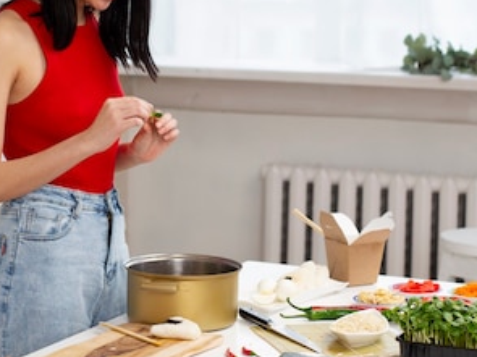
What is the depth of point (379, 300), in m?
2.81
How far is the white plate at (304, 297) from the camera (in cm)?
282.8
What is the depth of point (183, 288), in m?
2.56
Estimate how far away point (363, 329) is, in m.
2.46
